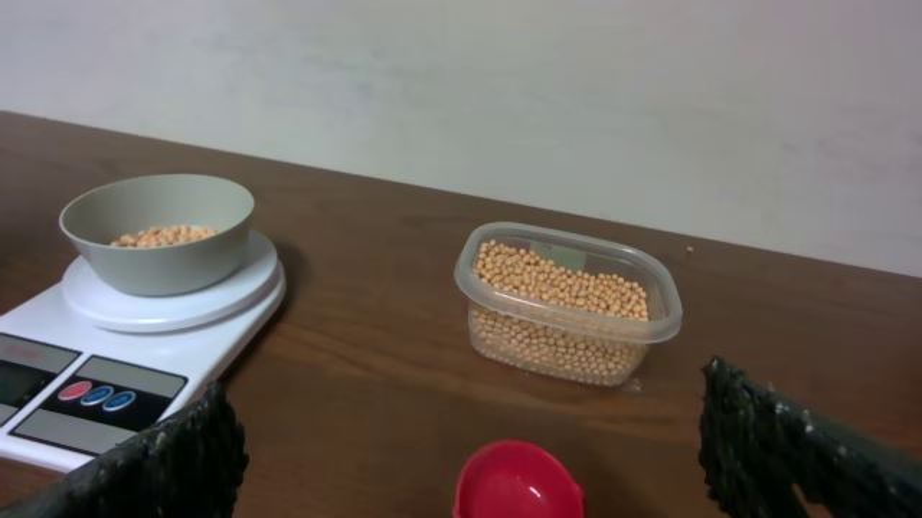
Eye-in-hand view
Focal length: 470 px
Lining the jaws up with the scoop at pixel [516, 484] requires a translation of 3.2 centimeters right and 14.7 centimeters down.
In this image, the scale at pixel [113, 354] sits on the gripper's left.
Depth-wise, along the approach, the bowl at pixel [164, 200] lies in front of the fingers by 28.5 centimeters.
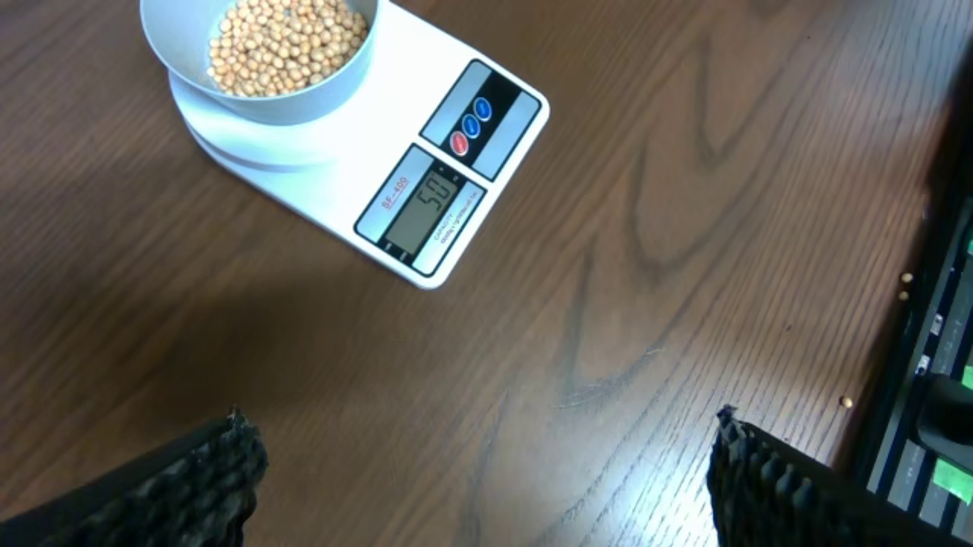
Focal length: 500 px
Lining the jaws up with the bowl at pixel [180, 22] requires a translation of 16.6 centimeters left and 7.8 centimeters up.
In this image, the scale at pixel [393, 169] sits on the gripper's left.
Depth-wise, along the approach, the scale at pixel [393, 169] lies in front of the fingers by 22.8 centimeters.
